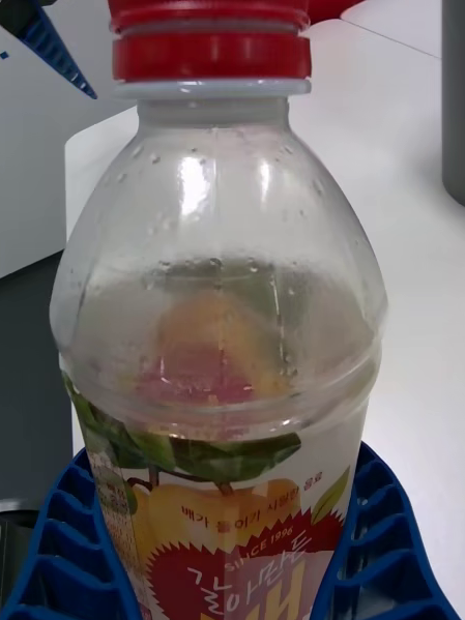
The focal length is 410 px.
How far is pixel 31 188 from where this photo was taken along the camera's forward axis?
5.225ft

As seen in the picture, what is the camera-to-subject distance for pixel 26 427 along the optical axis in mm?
1322

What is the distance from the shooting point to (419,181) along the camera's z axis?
0.441 m

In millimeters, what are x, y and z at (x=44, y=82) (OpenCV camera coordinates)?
(-628, -760, 1324)

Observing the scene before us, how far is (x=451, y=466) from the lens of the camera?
0.868 feet

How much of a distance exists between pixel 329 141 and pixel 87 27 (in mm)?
1104

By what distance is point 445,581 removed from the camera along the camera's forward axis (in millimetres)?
229

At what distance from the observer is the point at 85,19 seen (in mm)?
1205

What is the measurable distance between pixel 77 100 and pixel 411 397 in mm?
1511

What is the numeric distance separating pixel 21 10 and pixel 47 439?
1.229 m

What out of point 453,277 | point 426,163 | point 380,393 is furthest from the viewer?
point 426,163

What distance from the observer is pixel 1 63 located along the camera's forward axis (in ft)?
4.112

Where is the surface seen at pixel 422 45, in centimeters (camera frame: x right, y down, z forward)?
(29.2, -40.9, 62.6)

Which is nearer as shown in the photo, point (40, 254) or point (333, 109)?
point (333, 109)

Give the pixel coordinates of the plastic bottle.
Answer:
(222, 317)

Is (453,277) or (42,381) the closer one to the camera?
(453,277)

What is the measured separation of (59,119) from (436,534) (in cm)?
161.8

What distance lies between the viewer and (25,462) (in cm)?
124.3
